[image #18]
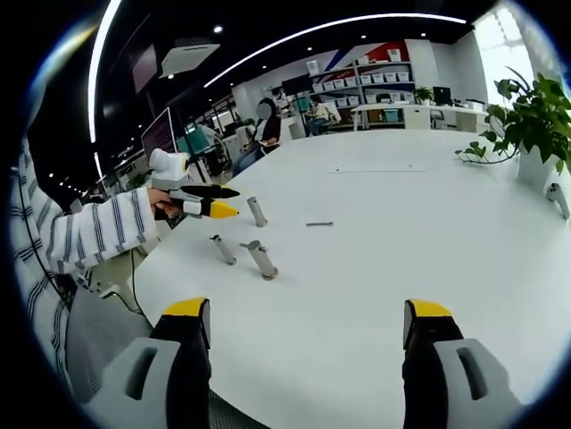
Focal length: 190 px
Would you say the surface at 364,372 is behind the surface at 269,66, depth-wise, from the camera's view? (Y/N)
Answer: N
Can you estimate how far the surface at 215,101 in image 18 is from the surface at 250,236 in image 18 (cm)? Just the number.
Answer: 659
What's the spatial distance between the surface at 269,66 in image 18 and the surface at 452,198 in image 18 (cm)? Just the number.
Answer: 639
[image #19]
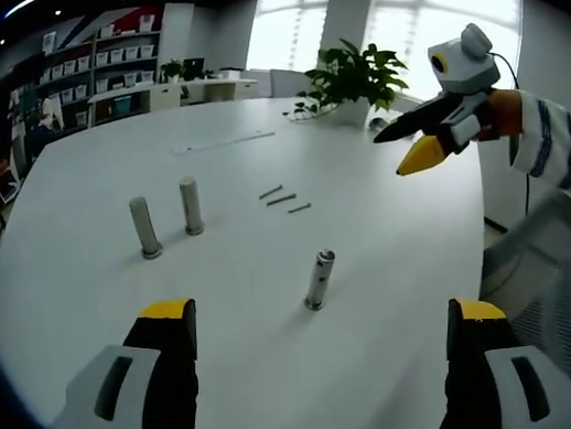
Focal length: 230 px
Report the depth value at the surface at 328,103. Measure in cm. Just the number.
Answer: 77
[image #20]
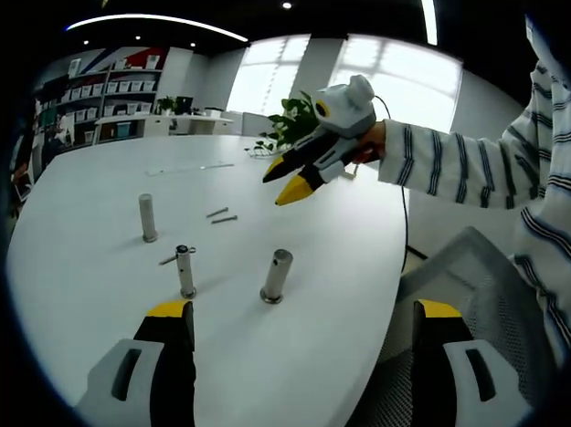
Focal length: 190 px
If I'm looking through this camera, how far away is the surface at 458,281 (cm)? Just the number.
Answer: 19
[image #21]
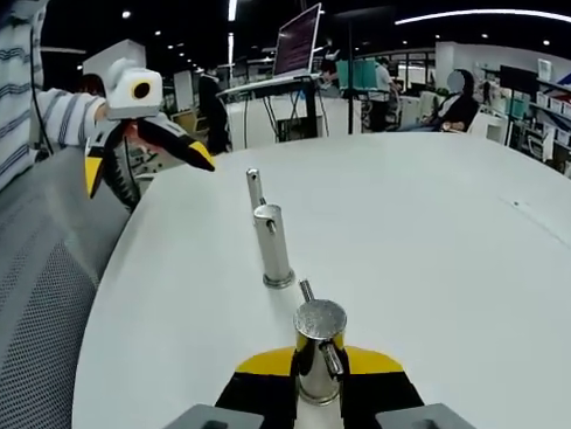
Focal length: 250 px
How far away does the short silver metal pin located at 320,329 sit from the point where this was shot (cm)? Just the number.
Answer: 8
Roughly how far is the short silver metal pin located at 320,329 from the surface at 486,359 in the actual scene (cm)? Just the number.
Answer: 13
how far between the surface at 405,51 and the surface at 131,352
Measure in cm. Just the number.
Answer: 656
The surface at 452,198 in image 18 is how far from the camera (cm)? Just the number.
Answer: 30
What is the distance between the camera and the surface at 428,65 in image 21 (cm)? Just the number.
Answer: 436
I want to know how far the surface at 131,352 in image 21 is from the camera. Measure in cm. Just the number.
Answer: 14
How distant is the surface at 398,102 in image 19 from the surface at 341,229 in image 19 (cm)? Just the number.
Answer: 249
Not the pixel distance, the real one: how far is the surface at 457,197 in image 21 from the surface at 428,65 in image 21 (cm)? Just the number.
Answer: 620
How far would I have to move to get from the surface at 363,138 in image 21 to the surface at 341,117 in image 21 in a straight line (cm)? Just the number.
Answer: 157
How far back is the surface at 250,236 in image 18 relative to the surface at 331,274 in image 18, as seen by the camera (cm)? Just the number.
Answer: 13
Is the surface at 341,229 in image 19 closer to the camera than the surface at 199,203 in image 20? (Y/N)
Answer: Y
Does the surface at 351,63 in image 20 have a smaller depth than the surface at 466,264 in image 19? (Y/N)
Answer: N
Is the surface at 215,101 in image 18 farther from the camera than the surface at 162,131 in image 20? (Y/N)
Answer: Y
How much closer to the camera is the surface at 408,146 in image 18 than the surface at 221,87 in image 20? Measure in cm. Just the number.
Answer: 334
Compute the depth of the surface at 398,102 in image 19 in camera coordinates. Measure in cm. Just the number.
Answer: 213
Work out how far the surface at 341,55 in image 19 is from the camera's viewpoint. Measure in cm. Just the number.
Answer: 73
